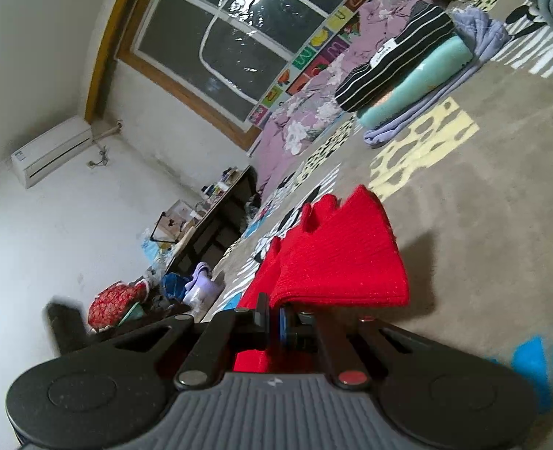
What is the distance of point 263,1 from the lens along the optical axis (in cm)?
129.0

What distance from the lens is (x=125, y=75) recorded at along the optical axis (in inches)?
74.72

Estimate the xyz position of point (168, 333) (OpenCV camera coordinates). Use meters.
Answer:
(-0.035, 0.035, 0.078)

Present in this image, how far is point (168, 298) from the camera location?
1.323 metres

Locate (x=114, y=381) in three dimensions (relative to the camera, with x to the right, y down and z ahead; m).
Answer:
(-0.039, 0.037, 0.048)

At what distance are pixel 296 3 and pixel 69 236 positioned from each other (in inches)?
87.53

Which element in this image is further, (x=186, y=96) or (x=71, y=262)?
(x=186, y=96)

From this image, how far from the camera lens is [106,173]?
203.6 cm

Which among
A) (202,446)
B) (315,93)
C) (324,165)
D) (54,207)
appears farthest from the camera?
(54,207)

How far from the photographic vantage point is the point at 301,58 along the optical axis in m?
1.455

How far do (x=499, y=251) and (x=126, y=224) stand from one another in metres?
2.226

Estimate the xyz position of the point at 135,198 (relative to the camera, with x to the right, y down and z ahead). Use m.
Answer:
(-1.193, -0.236, 2.078)

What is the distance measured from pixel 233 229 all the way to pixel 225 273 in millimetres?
1780

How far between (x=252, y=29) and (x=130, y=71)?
1205 mm

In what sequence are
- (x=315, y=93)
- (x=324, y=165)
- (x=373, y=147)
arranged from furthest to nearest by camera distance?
(x=315, y=93) > (x=324, y=165) > (x=373, y=147)

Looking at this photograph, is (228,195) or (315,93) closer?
(315,93)

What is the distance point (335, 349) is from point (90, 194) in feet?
7.821

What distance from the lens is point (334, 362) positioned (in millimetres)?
64

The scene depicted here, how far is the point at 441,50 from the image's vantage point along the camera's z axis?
0.227 m

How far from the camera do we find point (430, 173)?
197 mm

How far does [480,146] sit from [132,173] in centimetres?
252.7

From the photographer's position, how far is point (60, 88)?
61.98 inches

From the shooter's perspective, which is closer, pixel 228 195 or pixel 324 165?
pixel 324 165
